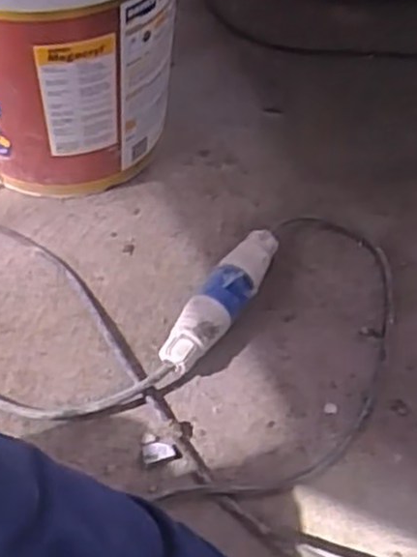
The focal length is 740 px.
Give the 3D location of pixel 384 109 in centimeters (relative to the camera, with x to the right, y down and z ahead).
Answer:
(23.4, -22.5, 101.2)

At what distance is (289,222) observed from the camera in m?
0.861

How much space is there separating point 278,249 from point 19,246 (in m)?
0.294

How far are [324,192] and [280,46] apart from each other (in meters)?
0.297

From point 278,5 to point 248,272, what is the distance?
1.727ft

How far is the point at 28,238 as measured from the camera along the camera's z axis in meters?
0.839

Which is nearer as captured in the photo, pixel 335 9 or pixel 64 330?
pixel 64 330

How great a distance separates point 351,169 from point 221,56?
0.899 feet

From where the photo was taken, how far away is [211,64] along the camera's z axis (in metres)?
1.041

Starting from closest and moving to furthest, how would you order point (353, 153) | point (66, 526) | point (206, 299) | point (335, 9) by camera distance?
point (66, 526) < point (206, 299) < point (353, 153) < point (335, 9)

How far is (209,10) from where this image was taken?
111.0 cm

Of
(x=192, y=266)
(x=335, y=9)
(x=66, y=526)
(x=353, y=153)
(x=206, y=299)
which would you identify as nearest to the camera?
(x=66, y=526)

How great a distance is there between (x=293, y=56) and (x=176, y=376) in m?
0.560

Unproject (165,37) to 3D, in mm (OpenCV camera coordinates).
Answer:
(-46, -259, 797)

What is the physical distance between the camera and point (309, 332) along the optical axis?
779 mm

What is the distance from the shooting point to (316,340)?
30.43 inches

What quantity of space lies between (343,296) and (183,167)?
0.864 ft

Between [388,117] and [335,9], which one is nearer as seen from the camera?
[388,117]

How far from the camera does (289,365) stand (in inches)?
29.67

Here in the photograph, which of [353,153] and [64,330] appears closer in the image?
[64,330]

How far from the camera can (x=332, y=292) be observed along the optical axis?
0.811m

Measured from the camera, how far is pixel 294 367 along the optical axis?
0.751m

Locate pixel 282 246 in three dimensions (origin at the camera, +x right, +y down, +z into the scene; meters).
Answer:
(0.083, -0.036, 0.841)
